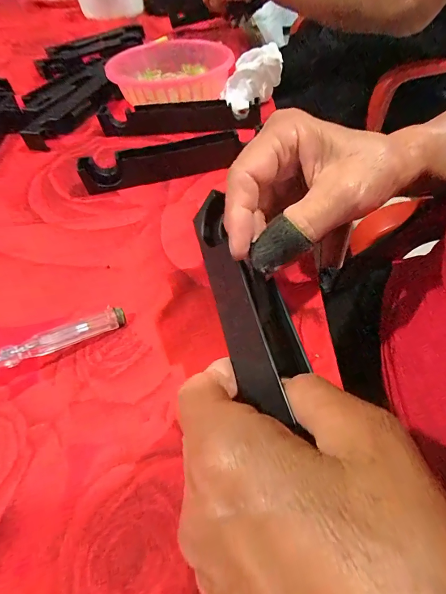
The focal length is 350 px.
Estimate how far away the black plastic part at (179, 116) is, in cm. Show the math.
Opposite edges: (99, 123), (260, 113)
Real size ≈ 19.9 cm
Apparent size = √((260 − 99)² + (123 − 113)²) = 161 px
Distance from the camera = focal length × real size / apparent size = 350 × 19.9 / 161 = 43.3 cm
